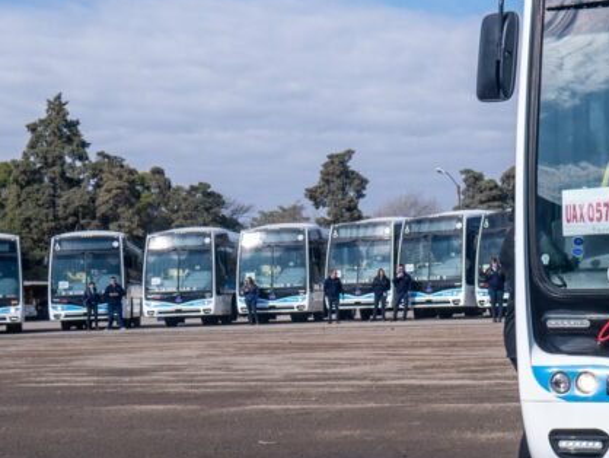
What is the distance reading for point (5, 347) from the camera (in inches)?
1228

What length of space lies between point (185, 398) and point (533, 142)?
9.48 metres

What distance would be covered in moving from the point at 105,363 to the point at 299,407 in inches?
371

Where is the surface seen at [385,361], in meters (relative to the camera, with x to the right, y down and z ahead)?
(1.28, 2.09, 20.70)

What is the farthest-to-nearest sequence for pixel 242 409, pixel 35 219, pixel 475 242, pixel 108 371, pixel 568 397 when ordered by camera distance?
1. pixel 35 219
2. pixel 475 242
3. pixel 108 371
4. pixel 242 409
5. pixel 568 397

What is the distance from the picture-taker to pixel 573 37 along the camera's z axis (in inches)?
269

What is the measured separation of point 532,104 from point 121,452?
18.7 feet

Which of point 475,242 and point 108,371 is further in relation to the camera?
point 475,242

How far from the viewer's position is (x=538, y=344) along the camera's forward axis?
6629 millimetres

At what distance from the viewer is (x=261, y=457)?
10487mm

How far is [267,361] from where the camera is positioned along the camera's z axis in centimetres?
2206

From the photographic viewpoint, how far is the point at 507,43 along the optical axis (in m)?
6.93

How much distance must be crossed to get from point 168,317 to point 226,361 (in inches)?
981

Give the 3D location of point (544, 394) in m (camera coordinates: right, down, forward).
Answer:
(1.22, 0.84, 6.57)

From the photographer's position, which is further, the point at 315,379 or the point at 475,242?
the point at 475,242

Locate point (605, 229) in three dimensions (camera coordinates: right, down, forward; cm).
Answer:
(152, 0, 653)

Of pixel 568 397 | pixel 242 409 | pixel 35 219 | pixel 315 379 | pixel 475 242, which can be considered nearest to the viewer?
pixel 568 397

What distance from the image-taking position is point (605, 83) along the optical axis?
6.70 meters

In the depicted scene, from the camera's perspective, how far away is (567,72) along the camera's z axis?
268 inches

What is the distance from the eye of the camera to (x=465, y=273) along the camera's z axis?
147 feet

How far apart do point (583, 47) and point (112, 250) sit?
40.7 meters

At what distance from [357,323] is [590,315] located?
36096mm

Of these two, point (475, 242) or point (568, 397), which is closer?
point (568, 397)
